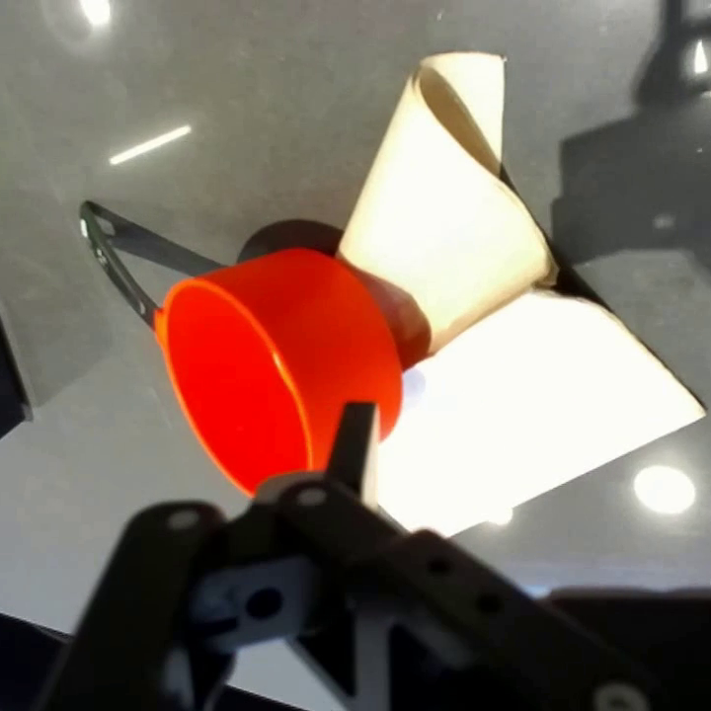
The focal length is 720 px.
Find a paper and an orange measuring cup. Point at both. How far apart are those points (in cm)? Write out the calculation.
Paper: pixel (443, 243), depth ≈ 23.2 cm
Orange measuring cup: pixel (272, 327), depth ≈ 22.4 cm
Offset across the image ≈ 6.0 cm
Depth offset = 23.2 - 22.4 = 0.8 cm
Distance = √(offset across the image² + depth offset²) = √(6.0² + 0.8²) = 6.1 cm
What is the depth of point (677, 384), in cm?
24.8
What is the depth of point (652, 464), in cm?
27.4
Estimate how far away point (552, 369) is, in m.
0.256
